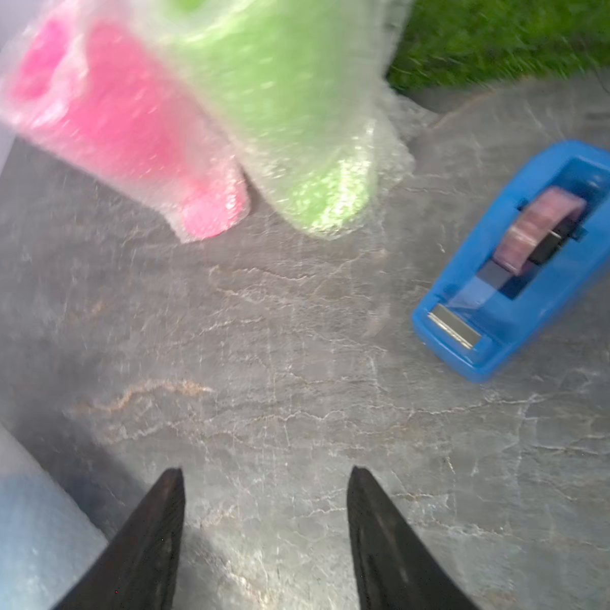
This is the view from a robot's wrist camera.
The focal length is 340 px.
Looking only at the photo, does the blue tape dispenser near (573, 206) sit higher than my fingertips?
Yes
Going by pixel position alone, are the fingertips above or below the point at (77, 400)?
Below
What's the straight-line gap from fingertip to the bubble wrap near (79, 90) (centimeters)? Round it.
20 cm
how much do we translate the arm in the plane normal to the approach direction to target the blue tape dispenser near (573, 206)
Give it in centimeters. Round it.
Right 14 cm, up 5 cm
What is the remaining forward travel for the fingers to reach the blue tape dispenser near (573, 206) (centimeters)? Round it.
9 cm
